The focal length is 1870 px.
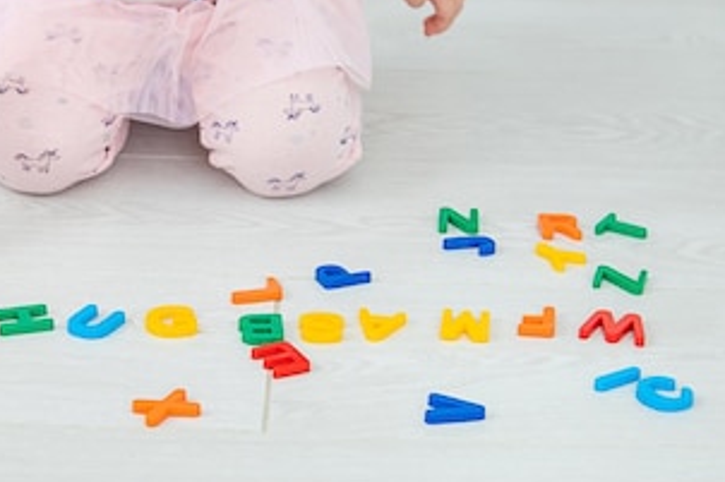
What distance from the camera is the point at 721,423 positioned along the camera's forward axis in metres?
1.02

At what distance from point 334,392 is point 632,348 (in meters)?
0.18

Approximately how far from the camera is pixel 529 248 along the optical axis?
3.95 feet

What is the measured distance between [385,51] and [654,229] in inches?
14.4

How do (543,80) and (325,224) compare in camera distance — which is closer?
(325,224)

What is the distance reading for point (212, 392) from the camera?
3.40 feet

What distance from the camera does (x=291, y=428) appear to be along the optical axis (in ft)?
3.30

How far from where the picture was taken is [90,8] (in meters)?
1.29

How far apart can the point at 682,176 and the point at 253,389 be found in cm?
41

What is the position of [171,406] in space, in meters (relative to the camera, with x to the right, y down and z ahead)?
(-0.10, 0.09, 1.01)

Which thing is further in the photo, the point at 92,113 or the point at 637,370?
the point at 92,113

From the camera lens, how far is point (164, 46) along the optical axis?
4.29 feet

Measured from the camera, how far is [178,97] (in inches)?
51.9

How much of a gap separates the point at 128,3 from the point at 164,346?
33 centimetres

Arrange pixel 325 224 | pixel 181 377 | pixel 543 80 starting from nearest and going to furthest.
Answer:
pixel 181 377, pixel 325 224, pixel 543 80

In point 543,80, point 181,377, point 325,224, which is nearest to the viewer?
point 181,377

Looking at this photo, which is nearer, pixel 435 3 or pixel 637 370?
pixel 637 370

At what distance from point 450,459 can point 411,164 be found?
38 cm

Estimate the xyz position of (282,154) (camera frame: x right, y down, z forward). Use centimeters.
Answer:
(-5, -6, 124)

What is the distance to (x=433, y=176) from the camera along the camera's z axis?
1.31 m

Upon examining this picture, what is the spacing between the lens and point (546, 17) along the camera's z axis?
1603 millimetres

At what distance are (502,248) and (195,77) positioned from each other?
0.26 meters

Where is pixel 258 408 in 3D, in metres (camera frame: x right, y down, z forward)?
(-0.06, 0.09, 1.02)
